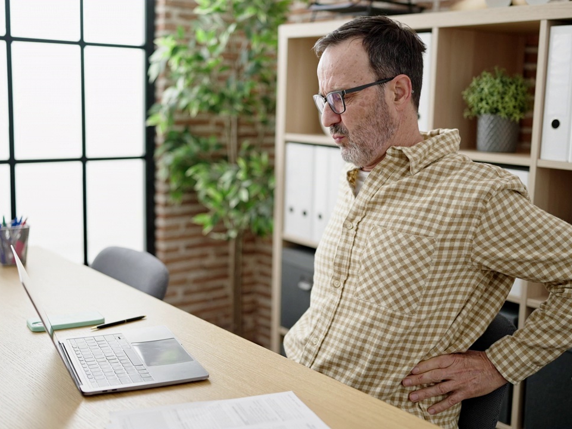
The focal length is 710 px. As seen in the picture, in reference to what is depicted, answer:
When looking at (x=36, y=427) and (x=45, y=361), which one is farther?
(x=45, y=361)

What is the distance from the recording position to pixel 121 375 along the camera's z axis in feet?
4.52

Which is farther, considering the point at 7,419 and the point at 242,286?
the point at 242,286

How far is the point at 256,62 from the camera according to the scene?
3.33m

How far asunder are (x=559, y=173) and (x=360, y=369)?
1033 mm

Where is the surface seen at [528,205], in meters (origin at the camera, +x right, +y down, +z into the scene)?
(0.53, -0.02, 1.56)

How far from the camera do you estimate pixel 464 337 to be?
1.68m

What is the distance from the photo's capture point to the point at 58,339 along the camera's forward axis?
161cm

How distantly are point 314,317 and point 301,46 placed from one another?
5.07ft

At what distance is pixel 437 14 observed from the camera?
240 centimetres

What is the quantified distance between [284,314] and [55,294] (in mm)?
1285

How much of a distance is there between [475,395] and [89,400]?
0.86 meters

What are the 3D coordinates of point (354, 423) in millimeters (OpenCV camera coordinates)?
(115, 353, 1197)

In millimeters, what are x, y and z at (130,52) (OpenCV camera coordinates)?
(-785, -818, 3612)

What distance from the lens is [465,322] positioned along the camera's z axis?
167 centimetres

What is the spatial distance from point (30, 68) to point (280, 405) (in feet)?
8.44

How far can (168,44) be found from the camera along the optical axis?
329 centimetres

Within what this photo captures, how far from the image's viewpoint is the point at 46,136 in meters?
3.41

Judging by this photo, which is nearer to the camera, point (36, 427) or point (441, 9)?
point (36, 427)

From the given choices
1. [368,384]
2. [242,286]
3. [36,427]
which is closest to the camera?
[36,427]

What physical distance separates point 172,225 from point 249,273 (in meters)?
0.60

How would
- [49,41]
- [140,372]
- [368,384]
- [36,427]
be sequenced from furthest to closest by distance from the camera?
[49,41], [368,384], [140,372], [36,427]

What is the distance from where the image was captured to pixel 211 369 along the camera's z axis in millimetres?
1438
